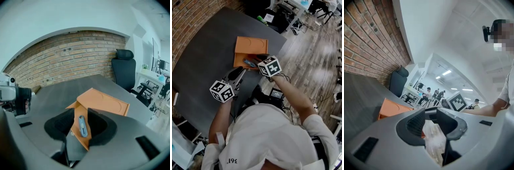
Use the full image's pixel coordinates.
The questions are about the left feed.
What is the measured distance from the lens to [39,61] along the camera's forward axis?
51.5cm

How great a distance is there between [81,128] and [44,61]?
2.794ft

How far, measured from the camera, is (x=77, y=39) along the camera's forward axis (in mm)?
518

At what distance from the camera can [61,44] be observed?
1.655ft

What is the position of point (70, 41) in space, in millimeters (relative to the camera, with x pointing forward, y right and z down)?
(509, -183, -580)

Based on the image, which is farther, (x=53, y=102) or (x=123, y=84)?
(x=123, y=84)

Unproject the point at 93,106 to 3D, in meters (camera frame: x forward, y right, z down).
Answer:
(0.229, 0.040, 0.102)

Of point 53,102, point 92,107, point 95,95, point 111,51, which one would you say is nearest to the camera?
point 92,107

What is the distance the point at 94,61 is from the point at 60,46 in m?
0.518

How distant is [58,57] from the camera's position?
573 mm

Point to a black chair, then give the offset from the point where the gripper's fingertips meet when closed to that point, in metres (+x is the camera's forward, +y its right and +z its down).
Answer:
(124, 71), offset (0.563, 0.636, -0.258)

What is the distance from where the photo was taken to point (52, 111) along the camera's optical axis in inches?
11.21

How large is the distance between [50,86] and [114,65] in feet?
3.252

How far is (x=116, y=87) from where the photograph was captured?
444 mm

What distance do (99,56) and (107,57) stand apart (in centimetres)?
14.6

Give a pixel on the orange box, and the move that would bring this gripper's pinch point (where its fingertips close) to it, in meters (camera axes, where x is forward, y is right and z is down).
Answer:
(106,101), offset (0.134, 0.124, 0.032)

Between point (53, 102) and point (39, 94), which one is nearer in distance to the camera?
point (53, 102)

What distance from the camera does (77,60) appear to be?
65.0cm

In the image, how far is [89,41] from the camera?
1.835 ft
